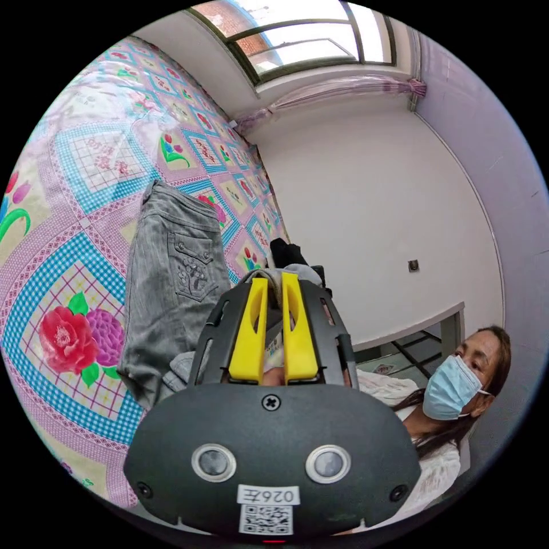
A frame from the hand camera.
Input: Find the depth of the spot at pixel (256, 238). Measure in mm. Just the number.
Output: 724
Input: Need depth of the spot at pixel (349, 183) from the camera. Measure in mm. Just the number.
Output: 1013
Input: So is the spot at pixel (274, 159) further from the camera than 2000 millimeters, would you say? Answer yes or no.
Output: no
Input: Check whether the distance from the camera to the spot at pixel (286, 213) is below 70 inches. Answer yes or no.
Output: yes
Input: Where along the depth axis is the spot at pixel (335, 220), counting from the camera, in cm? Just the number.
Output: 106.9
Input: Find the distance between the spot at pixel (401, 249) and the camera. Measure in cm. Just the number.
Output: 90.6
